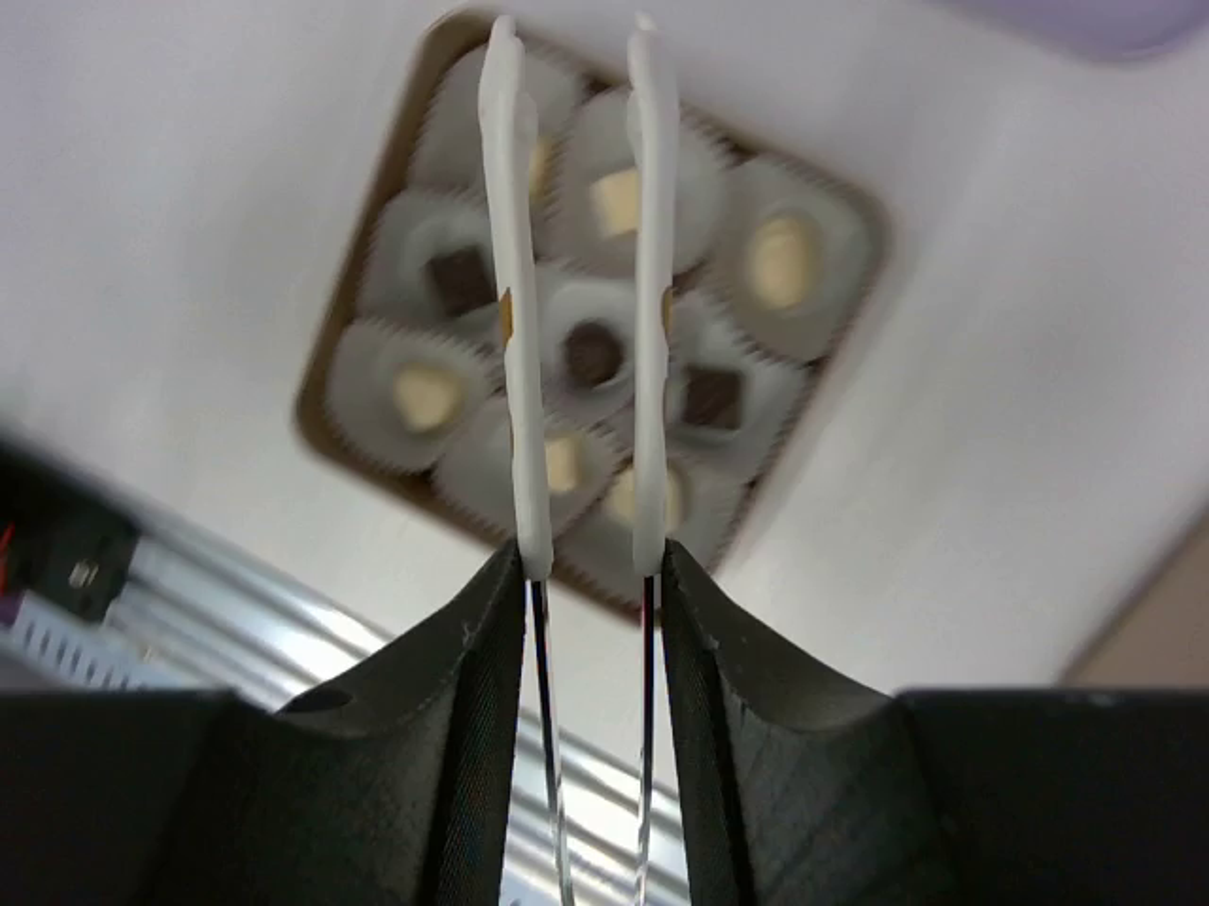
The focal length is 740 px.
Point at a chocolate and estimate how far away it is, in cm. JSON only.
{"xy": [459, 274], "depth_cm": 32.1}
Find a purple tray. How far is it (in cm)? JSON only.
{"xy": [1115, 29], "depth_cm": 26.7}
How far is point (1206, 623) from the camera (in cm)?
30.3
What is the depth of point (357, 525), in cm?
36.9
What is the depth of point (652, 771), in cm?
36.5
